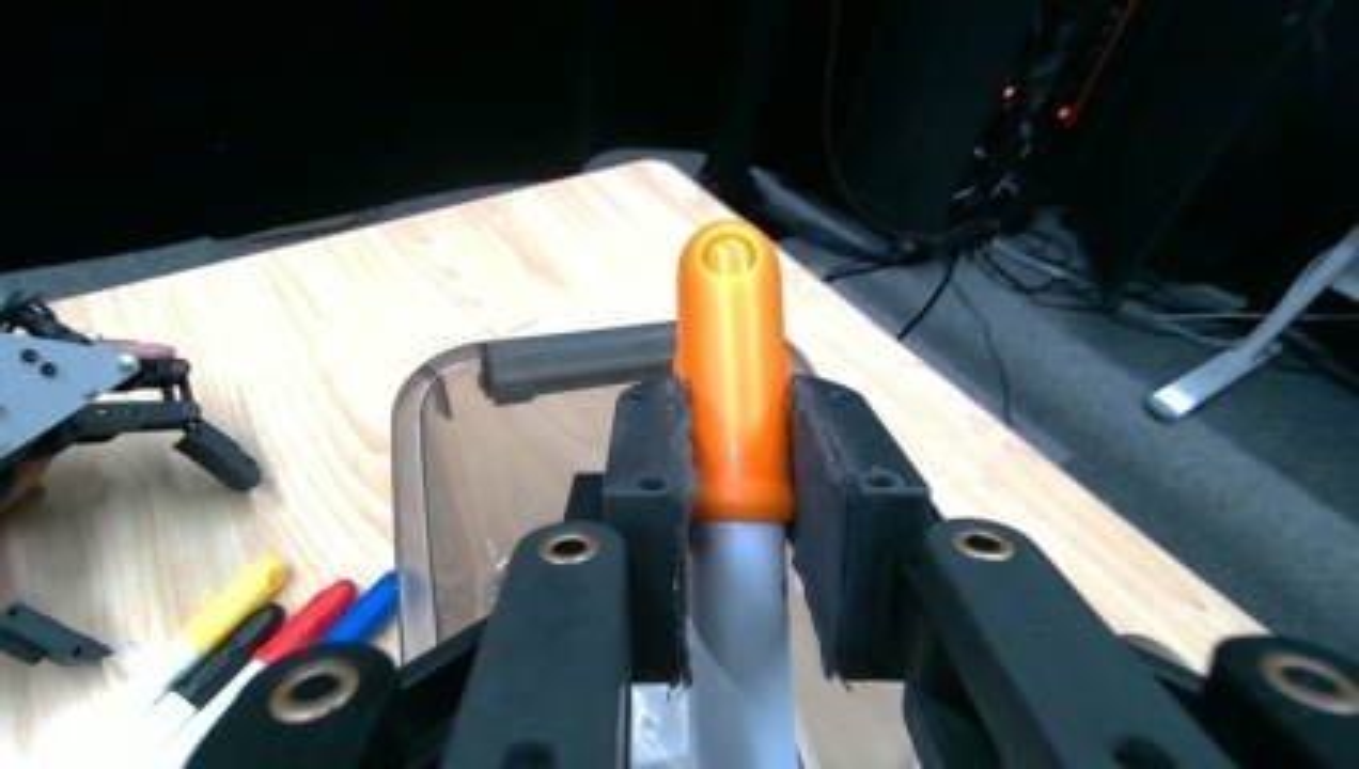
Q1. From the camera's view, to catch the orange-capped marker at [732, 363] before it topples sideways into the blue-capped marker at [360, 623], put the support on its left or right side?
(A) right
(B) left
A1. B

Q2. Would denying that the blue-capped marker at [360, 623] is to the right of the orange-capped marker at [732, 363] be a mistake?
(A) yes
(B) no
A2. B

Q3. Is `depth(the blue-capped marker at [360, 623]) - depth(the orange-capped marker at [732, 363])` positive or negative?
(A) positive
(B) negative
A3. A

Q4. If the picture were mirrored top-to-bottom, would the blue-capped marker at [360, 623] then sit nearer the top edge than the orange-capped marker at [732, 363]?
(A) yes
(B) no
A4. A

